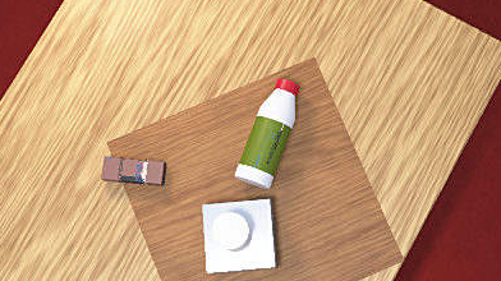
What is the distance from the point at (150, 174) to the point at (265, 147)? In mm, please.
Approx. 146 millimeters.
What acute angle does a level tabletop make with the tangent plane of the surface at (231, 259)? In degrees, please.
Approx. 0 degrees.
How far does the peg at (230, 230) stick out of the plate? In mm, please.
Approx. 61 millimeters.
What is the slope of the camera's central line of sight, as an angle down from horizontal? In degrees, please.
Approx. 79 degrees.
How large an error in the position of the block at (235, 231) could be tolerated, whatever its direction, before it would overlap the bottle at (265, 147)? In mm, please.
Approx. 16 millimeters.
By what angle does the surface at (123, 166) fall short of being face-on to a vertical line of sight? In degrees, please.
Approx. 0 degrees.
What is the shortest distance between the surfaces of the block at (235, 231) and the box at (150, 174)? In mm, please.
Approx. 62 millimeters.
